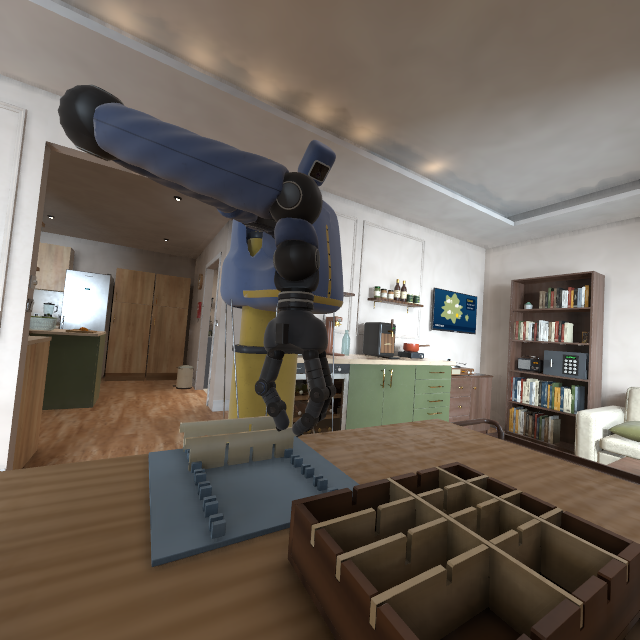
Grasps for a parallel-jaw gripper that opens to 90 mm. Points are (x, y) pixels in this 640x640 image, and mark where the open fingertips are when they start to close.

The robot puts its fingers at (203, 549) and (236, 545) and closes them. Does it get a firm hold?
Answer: No

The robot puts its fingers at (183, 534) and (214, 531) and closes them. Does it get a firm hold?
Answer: No

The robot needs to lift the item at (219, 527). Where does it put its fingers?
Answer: [[199, 533], [233, 526]]

